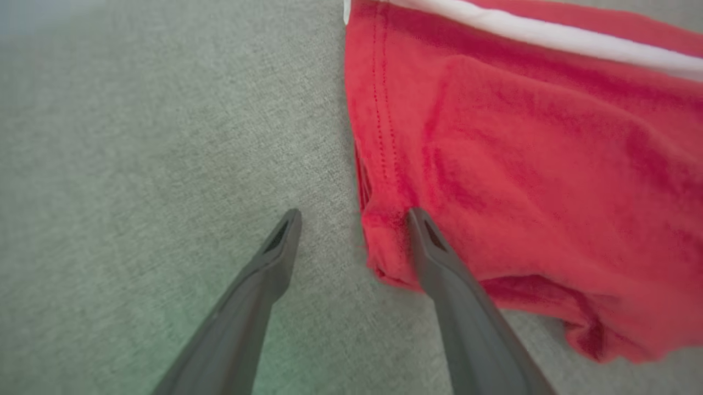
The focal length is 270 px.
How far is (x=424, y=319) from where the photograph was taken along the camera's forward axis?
102mm

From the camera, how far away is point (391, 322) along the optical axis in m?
0.100

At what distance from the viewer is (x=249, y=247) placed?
9.9 centimetres

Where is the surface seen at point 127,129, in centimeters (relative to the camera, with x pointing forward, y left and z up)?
(10.7, 9.3, 3.4)

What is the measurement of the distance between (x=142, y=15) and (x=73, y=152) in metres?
0.081

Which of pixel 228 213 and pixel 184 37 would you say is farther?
pixel 184 37

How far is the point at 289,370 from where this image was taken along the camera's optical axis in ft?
0.298

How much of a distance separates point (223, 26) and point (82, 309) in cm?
13.7

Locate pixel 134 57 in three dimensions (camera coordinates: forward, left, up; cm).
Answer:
(11.8, 10.1, 7.2)

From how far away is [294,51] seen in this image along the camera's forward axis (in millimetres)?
130

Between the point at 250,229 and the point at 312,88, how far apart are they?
73 millimetres

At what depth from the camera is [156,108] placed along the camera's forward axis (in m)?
0.111

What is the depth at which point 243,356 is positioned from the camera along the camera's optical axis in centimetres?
6.4

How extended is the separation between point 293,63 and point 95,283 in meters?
0.121

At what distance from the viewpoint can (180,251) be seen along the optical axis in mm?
96

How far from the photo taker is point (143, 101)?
0.111 meters

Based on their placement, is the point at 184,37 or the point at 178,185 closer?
the point at 178,185

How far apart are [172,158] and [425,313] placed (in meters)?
0.118

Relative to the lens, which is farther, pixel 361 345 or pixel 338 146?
pixel 338 146

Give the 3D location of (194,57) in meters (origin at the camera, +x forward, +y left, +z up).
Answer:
(0.121, 0.073, 0.072)

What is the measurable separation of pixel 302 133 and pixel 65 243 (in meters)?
0.098
